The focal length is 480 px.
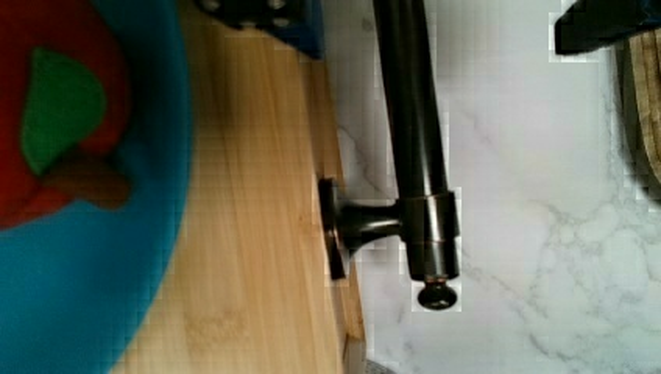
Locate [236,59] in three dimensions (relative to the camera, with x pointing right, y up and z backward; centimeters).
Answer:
(-3.5, 4.2, -16.6)

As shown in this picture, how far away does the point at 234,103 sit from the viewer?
166mm

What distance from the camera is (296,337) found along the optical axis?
168 millimetres

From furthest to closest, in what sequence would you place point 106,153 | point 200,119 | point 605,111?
point 605,111
point 200,119
point 106,153

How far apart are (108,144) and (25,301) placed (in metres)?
0.075

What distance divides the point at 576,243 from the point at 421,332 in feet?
0.346

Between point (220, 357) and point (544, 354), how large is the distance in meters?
0.207

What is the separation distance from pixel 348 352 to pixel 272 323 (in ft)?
0.307

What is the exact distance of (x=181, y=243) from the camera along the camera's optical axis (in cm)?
17.0

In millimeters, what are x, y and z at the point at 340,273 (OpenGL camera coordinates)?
(1, -38, -196)

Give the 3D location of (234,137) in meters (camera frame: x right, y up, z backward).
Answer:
(-0.036, 0.015, -0.167)

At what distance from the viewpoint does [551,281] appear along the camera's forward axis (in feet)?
0.939

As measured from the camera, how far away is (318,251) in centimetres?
16.7

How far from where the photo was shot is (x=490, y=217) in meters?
0.288

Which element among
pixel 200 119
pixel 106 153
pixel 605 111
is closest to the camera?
pixel 106 153

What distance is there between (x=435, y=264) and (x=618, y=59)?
17.2cm

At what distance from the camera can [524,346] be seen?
11.39 inches

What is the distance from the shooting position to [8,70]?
10.0 centimetres

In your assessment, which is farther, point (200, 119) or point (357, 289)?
point (357, 289)

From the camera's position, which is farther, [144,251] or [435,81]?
[435,81]

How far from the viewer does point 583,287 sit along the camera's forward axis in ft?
0.934

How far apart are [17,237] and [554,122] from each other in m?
0.270
